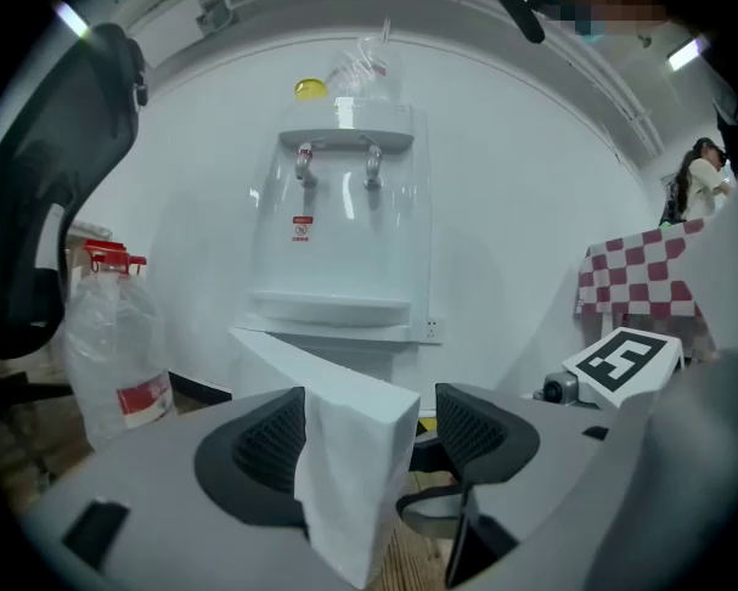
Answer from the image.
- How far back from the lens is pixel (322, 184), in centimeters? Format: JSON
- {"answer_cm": 28.3}
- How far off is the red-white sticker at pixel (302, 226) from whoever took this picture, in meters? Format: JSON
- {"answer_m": 0.279}
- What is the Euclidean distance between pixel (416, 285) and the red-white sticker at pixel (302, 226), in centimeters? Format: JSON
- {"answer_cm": 20.2}
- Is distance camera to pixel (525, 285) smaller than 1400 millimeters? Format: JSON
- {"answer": true}
